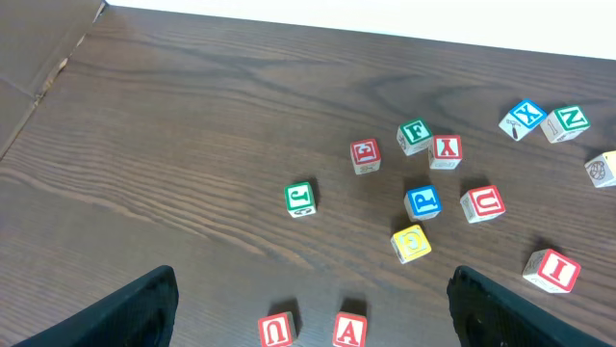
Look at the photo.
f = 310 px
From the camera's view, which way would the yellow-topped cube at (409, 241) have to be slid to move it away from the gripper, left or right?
right

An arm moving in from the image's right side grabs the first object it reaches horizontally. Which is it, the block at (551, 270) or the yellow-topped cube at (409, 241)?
the block

